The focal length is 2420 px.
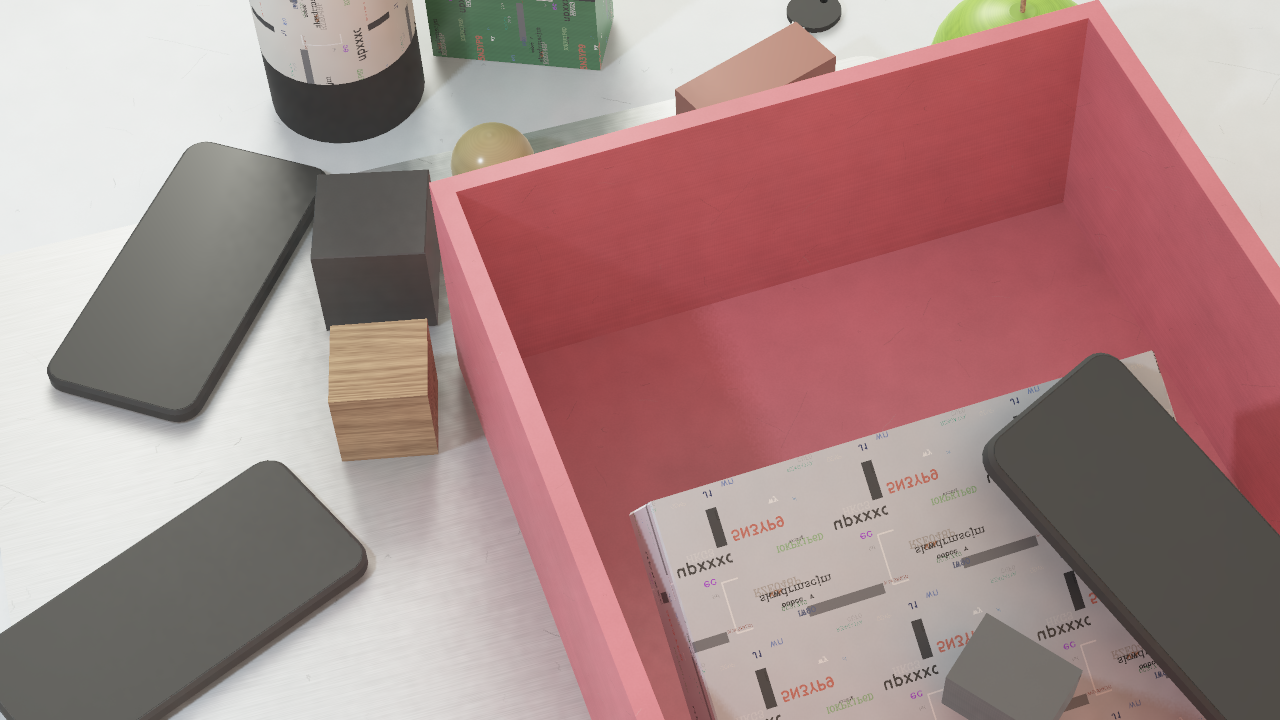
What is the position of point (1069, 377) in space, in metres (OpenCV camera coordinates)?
(0.157, 0.006, 0.887)

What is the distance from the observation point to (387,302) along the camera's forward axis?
1.086m

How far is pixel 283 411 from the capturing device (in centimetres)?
107.3

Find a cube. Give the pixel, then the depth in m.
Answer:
[375,248], 1.063 m

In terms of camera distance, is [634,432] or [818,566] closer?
[818,566]

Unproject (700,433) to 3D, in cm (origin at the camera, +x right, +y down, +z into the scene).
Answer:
(2.6, 3.2, 105.2)

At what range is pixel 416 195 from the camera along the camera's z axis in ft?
3.551

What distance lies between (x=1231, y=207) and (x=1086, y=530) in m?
0.177

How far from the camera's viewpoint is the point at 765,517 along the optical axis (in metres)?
0.878

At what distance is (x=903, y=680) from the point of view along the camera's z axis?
87.7cm

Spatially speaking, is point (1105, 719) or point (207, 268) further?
point (207, 268)

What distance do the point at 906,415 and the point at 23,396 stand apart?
1.292 feet

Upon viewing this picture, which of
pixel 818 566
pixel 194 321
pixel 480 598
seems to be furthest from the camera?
pixel 194 321

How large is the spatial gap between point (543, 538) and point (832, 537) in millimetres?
130

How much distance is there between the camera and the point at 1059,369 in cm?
106.5

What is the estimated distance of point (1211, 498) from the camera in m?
0.882

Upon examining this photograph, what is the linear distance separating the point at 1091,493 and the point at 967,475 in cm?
4.7

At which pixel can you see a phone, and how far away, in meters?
(188, 282), 1.112 meters

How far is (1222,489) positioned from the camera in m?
0.885
